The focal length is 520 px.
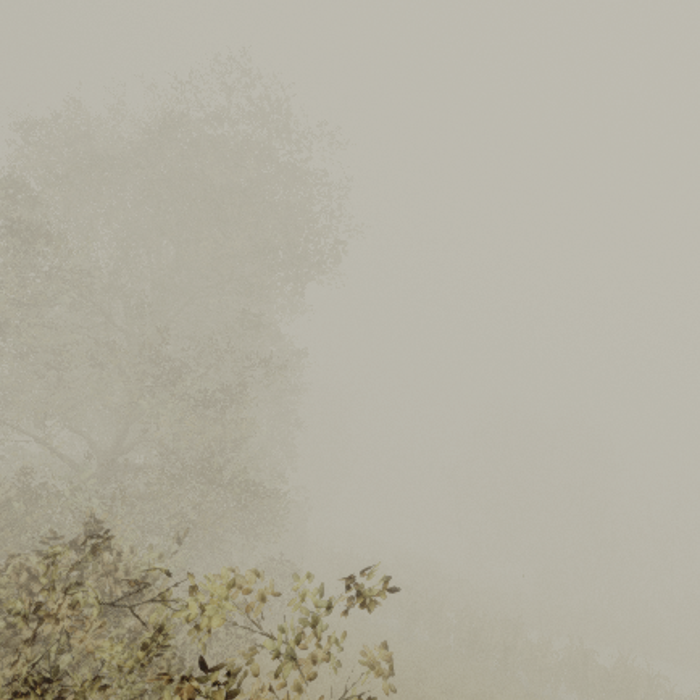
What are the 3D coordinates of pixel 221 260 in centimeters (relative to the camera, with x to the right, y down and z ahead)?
(-413, -301, 1725)

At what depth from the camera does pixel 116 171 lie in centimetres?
1731

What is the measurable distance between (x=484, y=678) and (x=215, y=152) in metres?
19.3

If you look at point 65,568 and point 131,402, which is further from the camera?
point 131,402

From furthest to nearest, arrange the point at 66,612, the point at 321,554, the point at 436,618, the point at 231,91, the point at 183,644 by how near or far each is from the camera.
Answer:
1. the point at 321,554
2. the point at 436,618
3. the point at 231,91
4. the point at 183,644
5. the point at 66,612

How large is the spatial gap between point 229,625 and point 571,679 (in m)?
15.1

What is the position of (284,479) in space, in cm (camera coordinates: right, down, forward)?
(-232, 474, 1993)

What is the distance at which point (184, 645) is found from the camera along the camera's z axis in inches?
433

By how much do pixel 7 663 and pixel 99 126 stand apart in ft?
58.2

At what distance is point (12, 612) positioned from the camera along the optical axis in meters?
3.90

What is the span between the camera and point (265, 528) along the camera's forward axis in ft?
65.1

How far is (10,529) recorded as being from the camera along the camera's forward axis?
44.7ft

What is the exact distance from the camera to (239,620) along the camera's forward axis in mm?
18125

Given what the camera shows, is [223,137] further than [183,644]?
Yes

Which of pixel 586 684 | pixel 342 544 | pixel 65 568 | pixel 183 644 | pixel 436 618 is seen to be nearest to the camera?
pixel 65 568

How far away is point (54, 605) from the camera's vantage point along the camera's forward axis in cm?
400

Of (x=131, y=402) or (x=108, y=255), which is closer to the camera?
(x=131, y=402)

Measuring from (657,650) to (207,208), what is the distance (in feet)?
112

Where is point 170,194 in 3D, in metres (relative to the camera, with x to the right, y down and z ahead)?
(-5.76, -5.12, 17.07)
